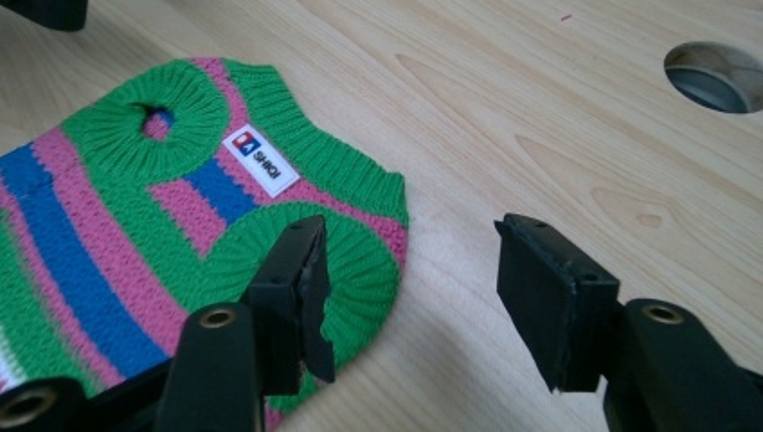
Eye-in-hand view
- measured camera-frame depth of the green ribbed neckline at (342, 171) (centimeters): 16.2
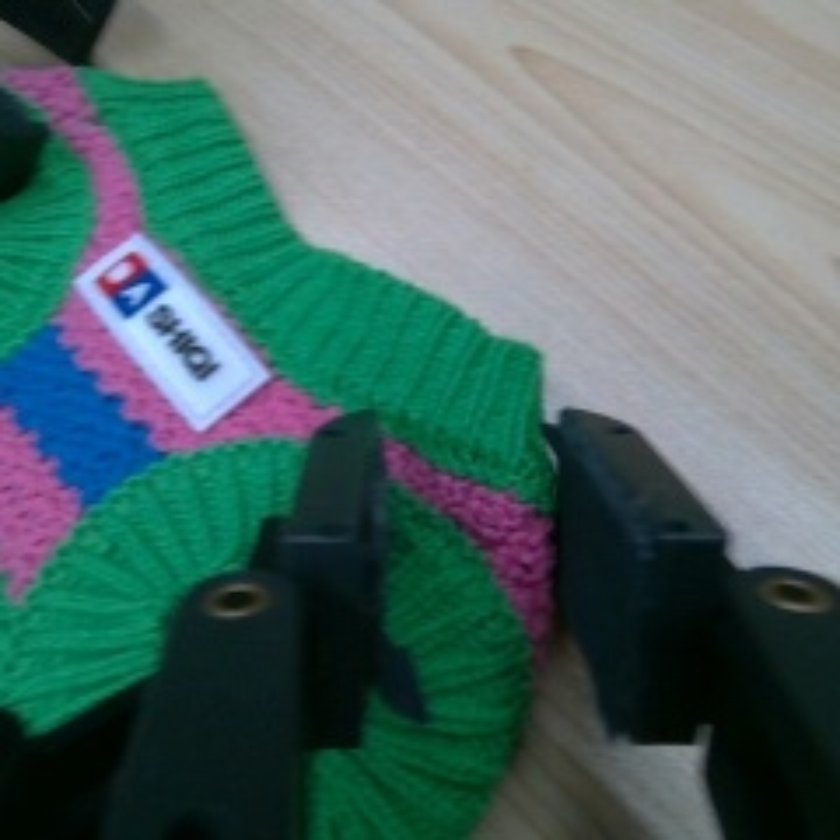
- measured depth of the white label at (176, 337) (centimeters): 12.4
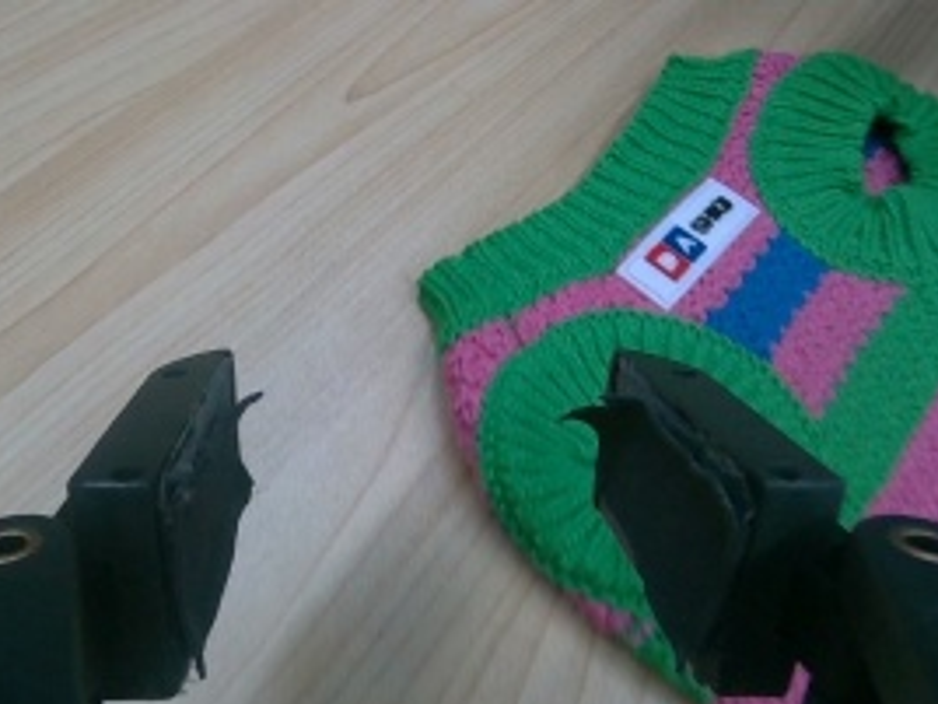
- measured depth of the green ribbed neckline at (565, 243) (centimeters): 17.3
